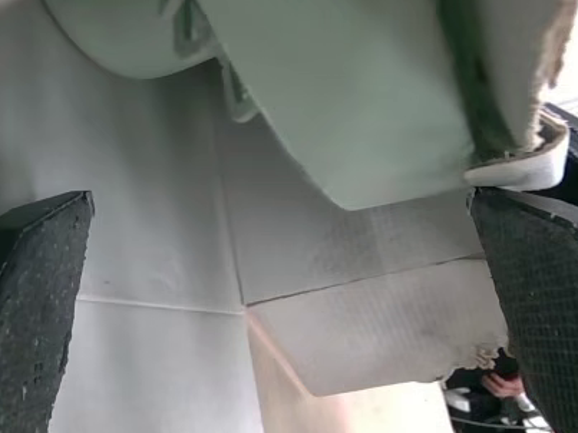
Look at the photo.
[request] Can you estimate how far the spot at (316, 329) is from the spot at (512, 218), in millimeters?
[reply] around 109 millimeters
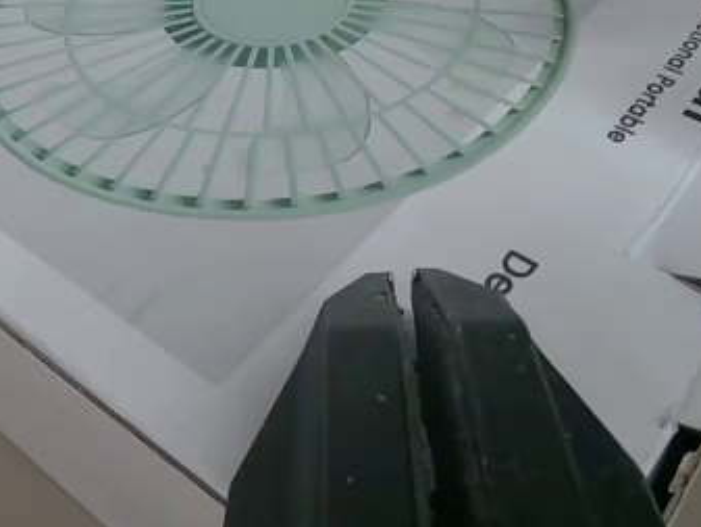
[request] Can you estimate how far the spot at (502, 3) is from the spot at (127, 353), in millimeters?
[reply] around 94 millimeters
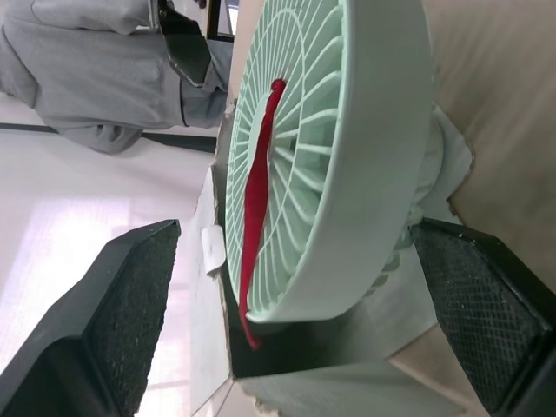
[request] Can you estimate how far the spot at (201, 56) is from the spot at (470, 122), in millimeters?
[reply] around 169 millimeters
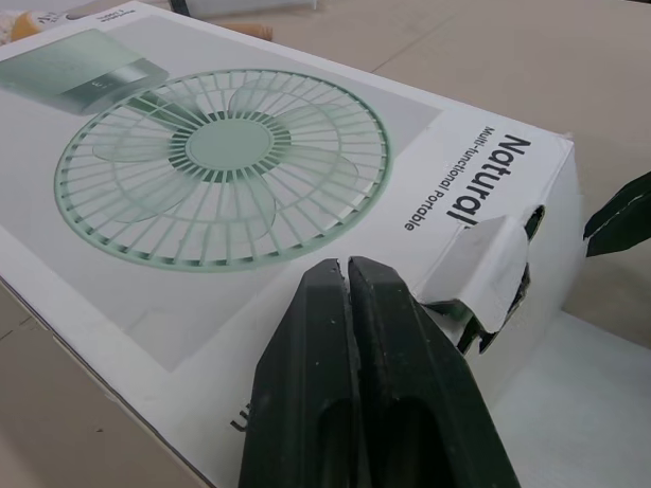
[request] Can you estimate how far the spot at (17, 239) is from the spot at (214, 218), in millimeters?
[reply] around 54 millimeters
